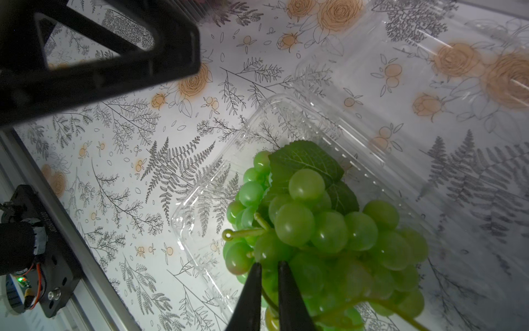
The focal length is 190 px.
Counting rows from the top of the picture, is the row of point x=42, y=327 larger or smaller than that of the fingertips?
larger
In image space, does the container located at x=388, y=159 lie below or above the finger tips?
above
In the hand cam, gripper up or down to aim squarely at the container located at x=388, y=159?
up
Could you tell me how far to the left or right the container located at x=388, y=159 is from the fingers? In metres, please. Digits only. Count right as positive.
0.099
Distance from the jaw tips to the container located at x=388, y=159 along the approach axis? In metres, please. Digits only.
0.077
